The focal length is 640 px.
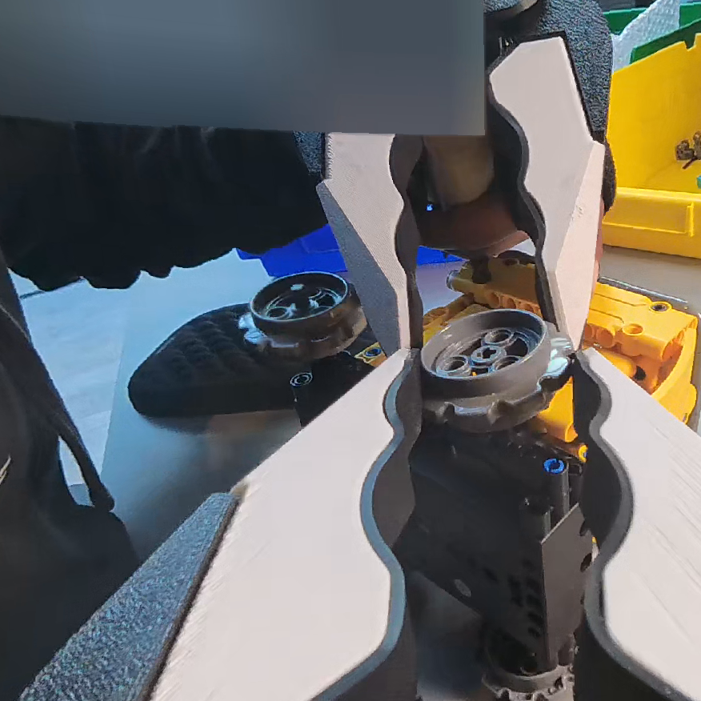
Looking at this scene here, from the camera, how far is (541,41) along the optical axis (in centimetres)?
19.2

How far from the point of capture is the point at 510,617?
0.185m

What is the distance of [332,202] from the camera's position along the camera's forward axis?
0.187m

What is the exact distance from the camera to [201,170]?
365mm

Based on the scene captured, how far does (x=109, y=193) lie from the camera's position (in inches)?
15.24

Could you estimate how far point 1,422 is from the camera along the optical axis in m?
0.291

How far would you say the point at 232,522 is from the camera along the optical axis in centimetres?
9.2

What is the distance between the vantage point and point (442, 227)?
0.839 feet

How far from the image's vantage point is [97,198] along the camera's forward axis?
390mm
